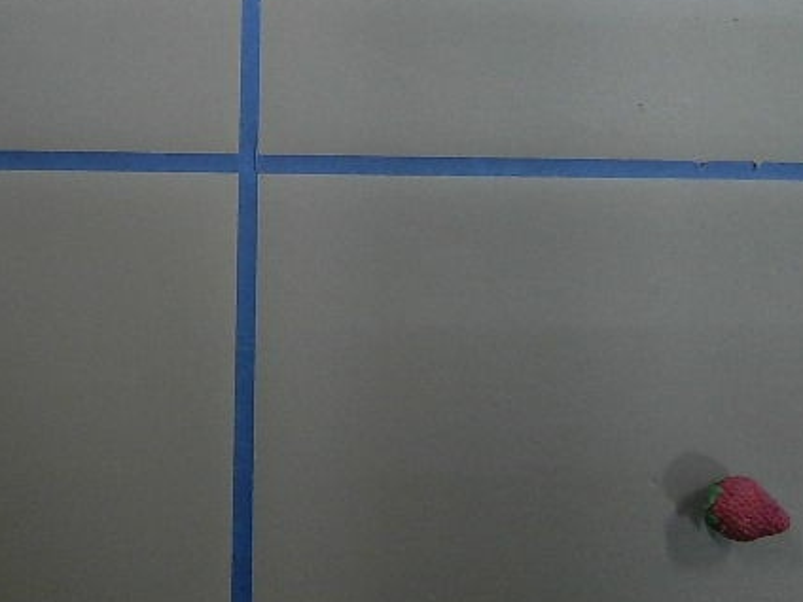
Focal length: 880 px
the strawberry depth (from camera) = 41 cm
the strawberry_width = 3 cm
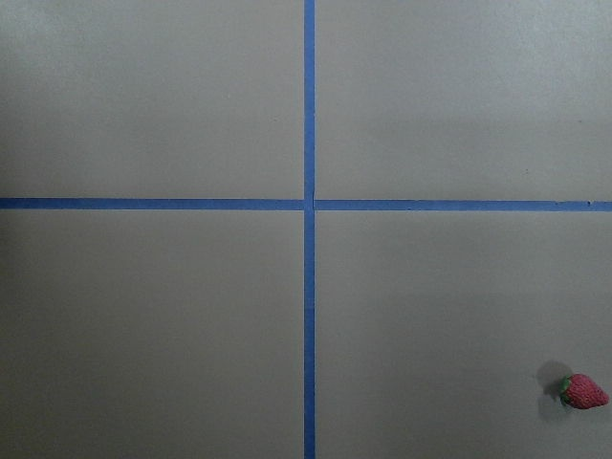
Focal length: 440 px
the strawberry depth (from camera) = 38 cm
